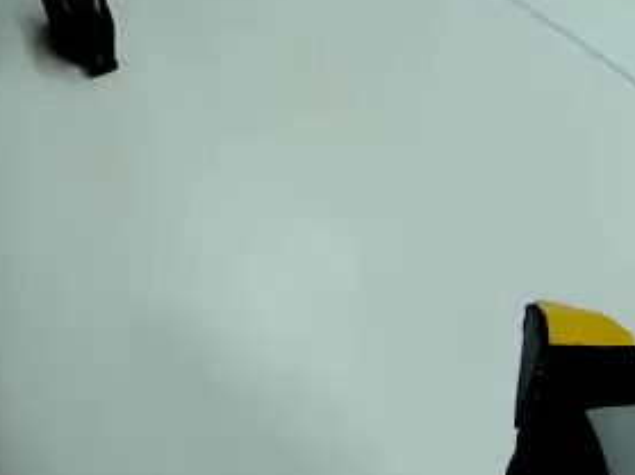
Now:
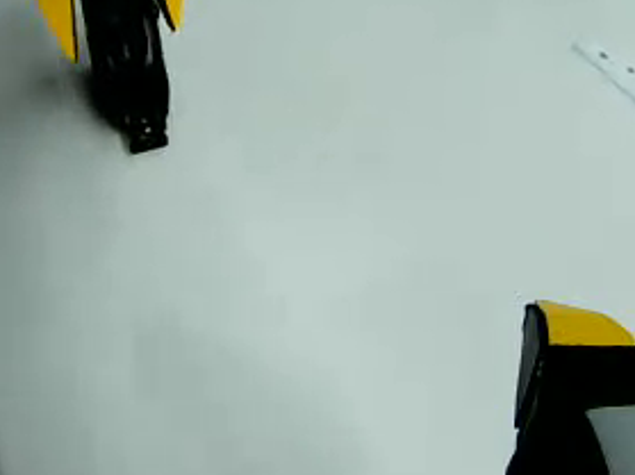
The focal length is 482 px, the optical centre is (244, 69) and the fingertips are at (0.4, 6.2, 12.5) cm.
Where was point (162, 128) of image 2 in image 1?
[113, 56]
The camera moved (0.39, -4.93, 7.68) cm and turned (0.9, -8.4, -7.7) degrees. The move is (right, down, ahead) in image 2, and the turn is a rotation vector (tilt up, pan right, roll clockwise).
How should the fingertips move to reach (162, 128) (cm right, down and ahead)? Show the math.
Same point in image 1: (113, 56)
Lens distortion: small
With the camera's turn undone = (113, 56) rotated by (-0.9, 8.4, 7.7) degrees = (189, 52)
Parallax in y = 52 − 128 = -76 px
Pixels from centre = 52 − 69 = -17 px
Depth = (focal length × move down − pixels from centre × move ahead) ÷ parallax = (482 × (-4.93) − (-17) × 7.68) ÷ (-76) = (-2376.26 − (-130.56)) ÷ (-76) = -2245.7 ÷ (-76) = 29.5 cm
Right of the camera = (x − centre x) × depth ÷ focal length = (162 − 244) × 29.5 ÷ 482 = -5.0 cm
Down from the camera = (y − centre y) × depth ÷ focal length = (128 − 69) × 29.5 ÷ 482 = 3.6 cm
Offset = (right, down, depth) − fingertips = (-5.0, 3.6, 29.5) − (0.4, 6.2, 12.5) = (-5.4, -2.6, 17.0) cm
If I closed now, would that point be between the fingertips? no
